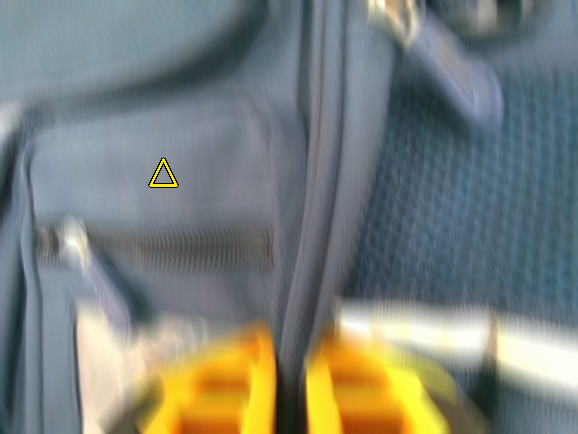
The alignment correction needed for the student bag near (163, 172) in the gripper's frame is 4 cm left and 4 cm up.
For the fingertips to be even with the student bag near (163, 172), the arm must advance 3 cm.
